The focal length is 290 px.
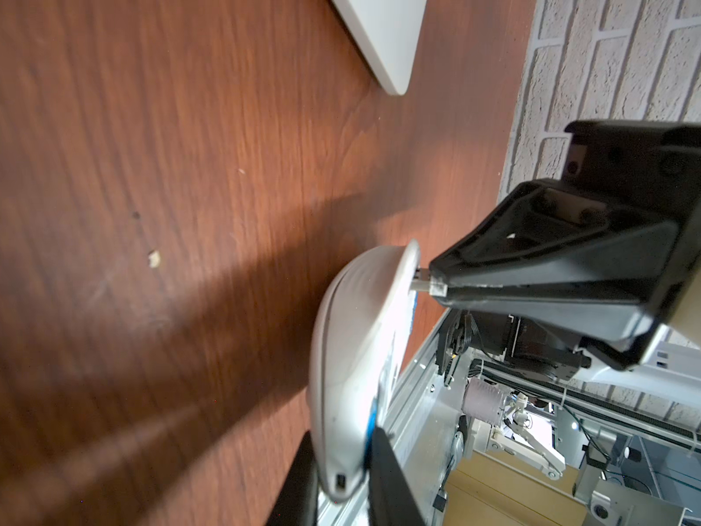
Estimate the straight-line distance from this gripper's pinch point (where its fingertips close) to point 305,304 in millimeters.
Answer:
47

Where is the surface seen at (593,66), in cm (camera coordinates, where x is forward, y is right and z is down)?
(51.4, 41.4, -31.4)

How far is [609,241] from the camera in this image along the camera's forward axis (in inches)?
4.61

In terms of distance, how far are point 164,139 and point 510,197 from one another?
0.163m

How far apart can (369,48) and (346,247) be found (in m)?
0.072

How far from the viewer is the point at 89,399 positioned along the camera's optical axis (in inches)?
2.38

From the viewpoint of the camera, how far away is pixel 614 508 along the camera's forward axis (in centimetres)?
63.1

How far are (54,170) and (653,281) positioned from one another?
0.190 m

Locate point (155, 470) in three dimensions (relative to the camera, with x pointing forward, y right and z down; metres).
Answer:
(0.076, -0.052, 0.052)

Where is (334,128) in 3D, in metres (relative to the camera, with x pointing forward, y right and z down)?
(0.112, -0.006, -0.047)

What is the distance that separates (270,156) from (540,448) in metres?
1.325

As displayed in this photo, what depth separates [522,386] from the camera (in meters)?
0.688

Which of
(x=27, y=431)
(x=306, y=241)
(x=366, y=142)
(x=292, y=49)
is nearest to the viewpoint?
(x=27, y=431)

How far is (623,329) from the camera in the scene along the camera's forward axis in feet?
0.430

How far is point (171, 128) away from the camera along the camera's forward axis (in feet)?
0.211

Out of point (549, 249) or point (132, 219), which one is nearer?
point (132, 219)

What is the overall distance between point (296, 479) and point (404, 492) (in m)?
0.026

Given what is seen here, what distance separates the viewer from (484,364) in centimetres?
74.0

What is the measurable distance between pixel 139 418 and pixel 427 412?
0.380m

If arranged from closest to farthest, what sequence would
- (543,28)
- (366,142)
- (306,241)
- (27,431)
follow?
(27,431) → (306,241) → (366,142) → (543,28)

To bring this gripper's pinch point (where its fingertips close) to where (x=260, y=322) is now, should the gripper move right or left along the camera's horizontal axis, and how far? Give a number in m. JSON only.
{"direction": "left", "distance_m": 0.029}

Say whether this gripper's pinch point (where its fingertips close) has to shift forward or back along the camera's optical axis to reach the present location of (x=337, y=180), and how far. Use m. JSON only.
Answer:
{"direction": "forward", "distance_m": 0.026}

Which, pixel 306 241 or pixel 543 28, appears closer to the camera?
pixel 306 241

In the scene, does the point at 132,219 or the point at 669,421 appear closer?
the point at 132,219

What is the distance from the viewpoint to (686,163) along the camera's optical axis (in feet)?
0.370

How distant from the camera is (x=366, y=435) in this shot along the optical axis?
0.277 ft

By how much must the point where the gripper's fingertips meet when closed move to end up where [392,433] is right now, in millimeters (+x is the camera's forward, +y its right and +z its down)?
(175, 40, 95)
